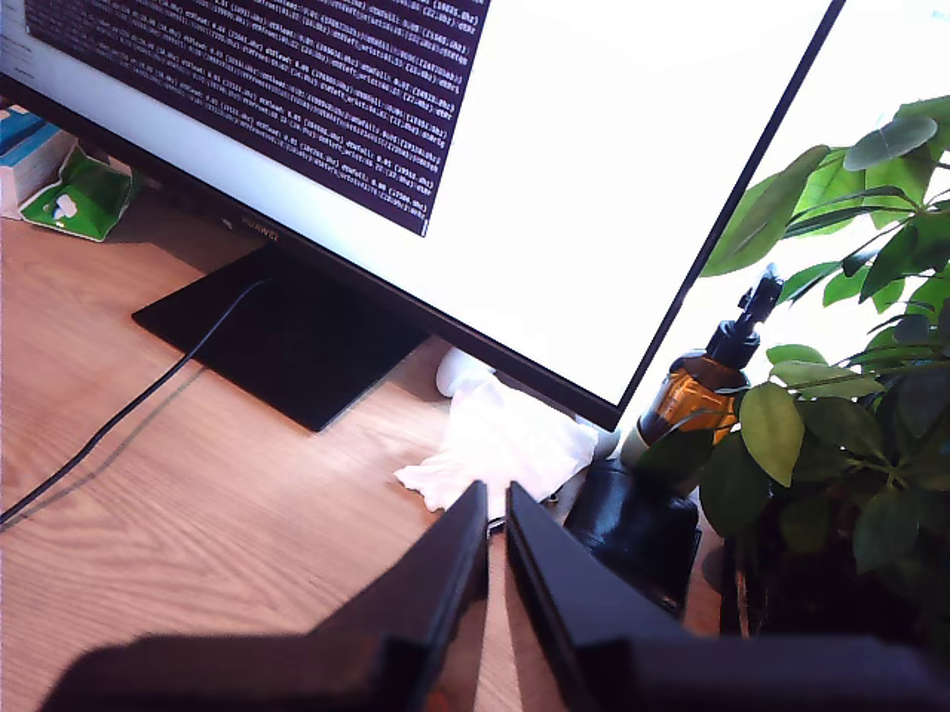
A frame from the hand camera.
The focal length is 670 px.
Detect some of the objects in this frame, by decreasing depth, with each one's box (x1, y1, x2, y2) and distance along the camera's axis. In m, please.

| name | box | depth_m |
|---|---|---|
| green packet | [19, 145, 141, 242] | 0.629 |
| amber spray bottle | [620, 264, 784, 467] | 0.483 |
| white tissue | [395, 372, 598, 519] | 0.476 |
| green potted plant | [638, 96, 950, 654] | 0.382 |
| computer monitor | [0, 0, 840, 427] | 0.374 |

